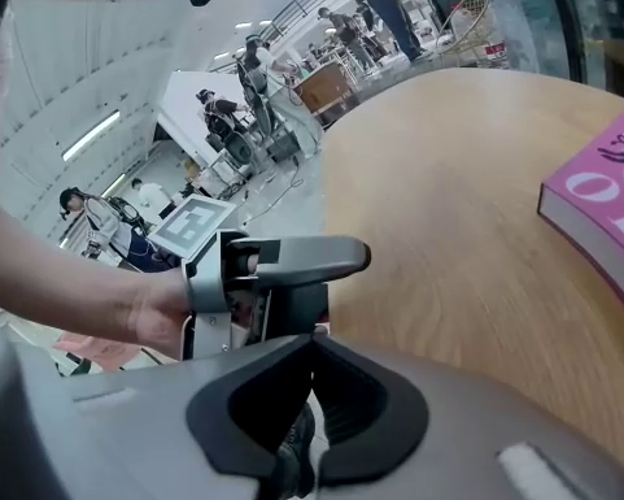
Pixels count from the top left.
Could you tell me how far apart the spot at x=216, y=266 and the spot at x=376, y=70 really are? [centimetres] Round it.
approximately 417 cm

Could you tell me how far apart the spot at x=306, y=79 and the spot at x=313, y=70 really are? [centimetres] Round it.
approximately 30 cm

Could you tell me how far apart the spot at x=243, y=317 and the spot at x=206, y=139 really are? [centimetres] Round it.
approximately 501 cm

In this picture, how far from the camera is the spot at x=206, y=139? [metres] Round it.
approximately 3.78 m

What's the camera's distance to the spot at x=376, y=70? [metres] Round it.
approximately 2.58 m

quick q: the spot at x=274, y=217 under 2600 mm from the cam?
yep

